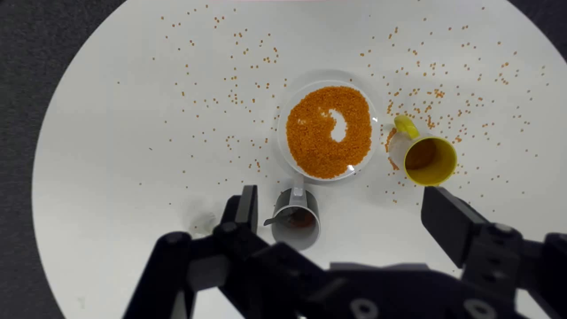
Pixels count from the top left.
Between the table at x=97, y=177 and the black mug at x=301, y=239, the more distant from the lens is the table.
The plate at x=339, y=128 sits 56.5 centimetres from the camera.
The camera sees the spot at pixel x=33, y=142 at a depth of 140.8 centimetres.
